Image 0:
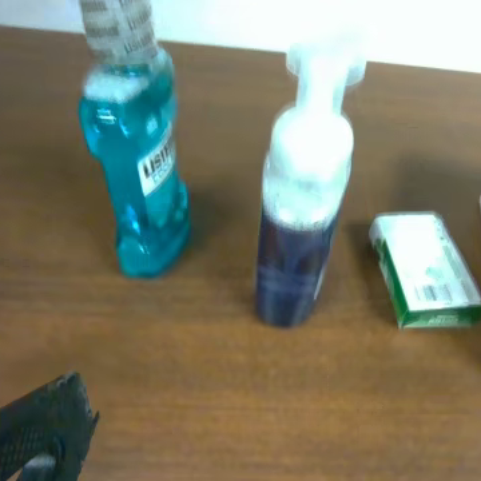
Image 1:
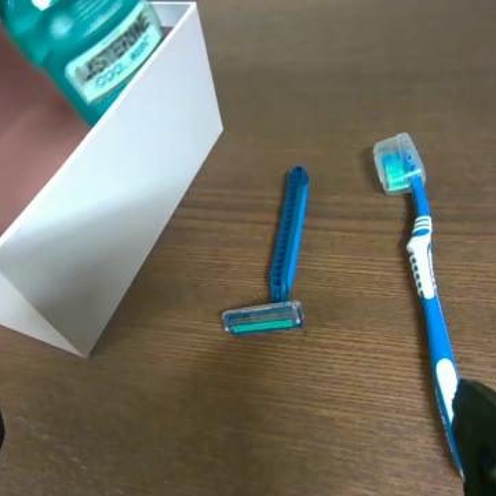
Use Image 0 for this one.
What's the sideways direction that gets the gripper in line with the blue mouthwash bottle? left
